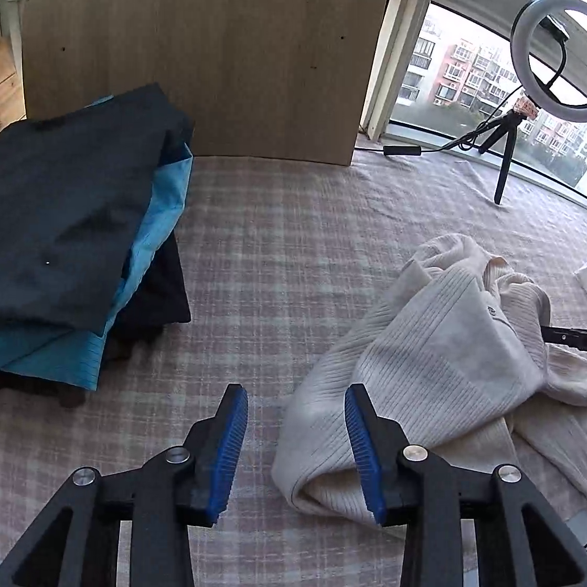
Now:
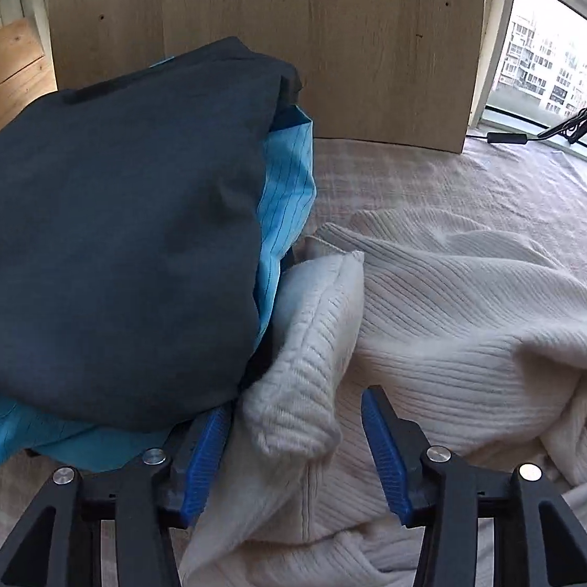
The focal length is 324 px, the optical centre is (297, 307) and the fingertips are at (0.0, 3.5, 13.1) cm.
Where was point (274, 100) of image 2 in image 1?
[160, 147]
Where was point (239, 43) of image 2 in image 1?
[156, 89]
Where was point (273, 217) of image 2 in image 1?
[147, 225]
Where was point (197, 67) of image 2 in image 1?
[121, 110]
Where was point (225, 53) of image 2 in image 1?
[143, 101]
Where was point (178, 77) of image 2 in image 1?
[107, 118]
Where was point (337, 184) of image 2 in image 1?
[229, 195]
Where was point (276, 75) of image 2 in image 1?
[163, 128]
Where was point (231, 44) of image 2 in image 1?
[150, 89]
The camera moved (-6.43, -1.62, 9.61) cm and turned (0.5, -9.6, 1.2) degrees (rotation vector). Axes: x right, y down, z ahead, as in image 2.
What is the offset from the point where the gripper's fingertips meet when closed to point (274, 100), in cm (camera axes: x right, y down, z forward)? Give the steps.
Match in image 1: (160, 147)
Lens distortion: significant, but it mostly cancels in the depth
Without the rotation = (160, 147) rotated by (-0.5, 9.6, -1.2) degrees = (218, 161)
Shift in y = 161 - 100 = 61 px
Pixels from centre = 161 - 307 = -146 px
Depth = (focal length * move down - pixels from centre * move ahead) / shift = (324 * (-1.62) - (-146) * 9.61) / 61 = (-524.88 - (-1403.06)) / 61 = 878.18 / 61 = 14.4 cm
Right of the camera ≈ -1.2 cm
Down from the camera ≈ -10.8 cm
Offset = (right, down, depth) - fingertips = (-1.2, -10.8, 14.4) - (0.0, 3.5, 13.1) = (-1.2, -14.3, 1.3) cm
Would the fingertips close on that exact spot? no
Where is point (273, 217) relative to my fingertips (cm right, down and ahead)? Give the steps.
Match in image 1: (147, 225)
Lens distortion: too large to triangulate
Depth ≈ 14.9 cm
Right of the camera = (x - centre x) * depth / focal length = (273 - 297) * 14.9 / 324 = -1.1 cm
Down from the camera = (y - centre y) * depth / focal length = (217 - 307) * 14.9 / 324 = -4.1 cm
Offset = (right, down, depth) - fingertips = (-1.1, -4.1, 14.9) - (0.0, 3.5, 13.1) = (-1.1, -7.6, 1.8) cm
Would the fingertips close on that exact spot? no
